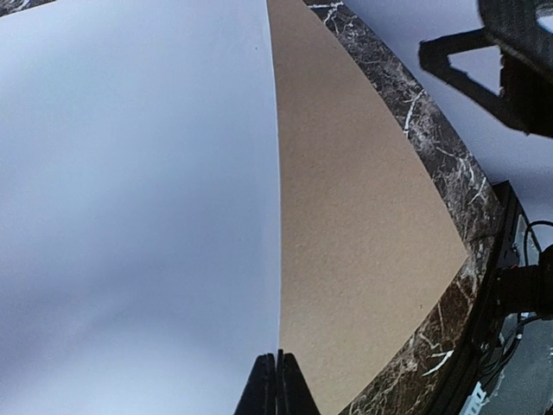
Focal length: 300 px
Pick the farther one: pixel (86, 181) or pixel (313, 341).
Answer: pixel (313, 341)
Pick the farther one: pixel (155, 181) or pixel (270, 384).
Answer: pixel (155, 181)
Pick the farther one: pixel (212, 95) or pixel (273, 22).
Answer: pixel (273, 22)
